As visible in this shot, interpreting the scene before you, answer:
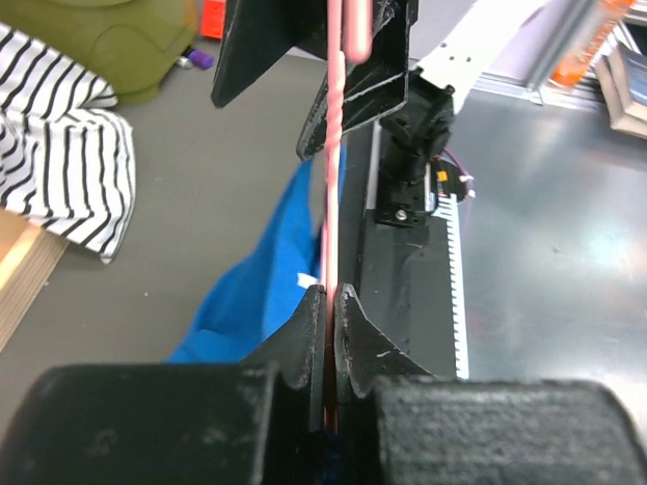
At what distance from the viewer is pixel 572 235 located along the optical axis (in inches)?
22.57

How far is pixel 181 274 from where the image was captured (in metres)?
0.47

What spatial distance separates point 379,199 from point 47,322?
411mm

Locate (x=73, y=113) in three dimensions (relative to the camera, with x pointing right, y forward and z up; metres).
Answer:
(-0.309, 0.499, 0.159)

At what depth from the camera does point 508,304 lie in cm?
49.5

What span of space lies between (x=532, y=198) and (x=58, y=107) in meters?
0.66

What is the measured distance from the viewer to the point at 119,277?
17.84 inches

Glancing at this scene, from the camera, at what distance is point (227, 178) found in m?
0.56

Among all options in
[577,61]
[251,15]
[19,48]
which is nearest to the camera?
[251,15]

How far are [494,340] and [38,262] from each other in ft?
1.66

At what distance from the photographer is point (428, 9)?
692mm

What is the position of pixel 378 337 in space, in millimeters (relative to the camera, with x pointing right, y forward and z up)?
(13, 95, -22)

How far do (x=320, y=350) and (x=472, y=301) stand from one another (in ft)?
1.46

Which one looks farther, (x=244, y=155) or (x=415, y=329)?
(x=244, y=155)

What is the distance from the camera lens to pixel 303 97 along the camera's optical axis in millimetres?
675

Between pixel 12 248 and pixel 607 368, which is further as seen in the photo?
pixel 607 368

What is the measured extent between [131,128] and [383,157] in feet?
1.20

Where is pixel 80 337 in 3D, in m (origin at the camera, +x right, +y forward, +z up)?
(-0.247, 0.412, -0.096)

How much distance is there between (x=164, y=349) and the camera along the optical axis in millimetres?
416

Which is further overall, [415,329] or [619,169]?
[619,169]

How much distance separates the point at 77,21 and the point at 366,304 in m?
0.48

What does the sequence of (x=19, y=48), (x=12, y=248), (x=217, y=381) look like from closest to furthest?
(x=217, y=381) → (x=12, y=248) → (x=19, y=48)

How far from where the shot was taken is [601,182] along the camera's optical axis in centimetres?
64.7
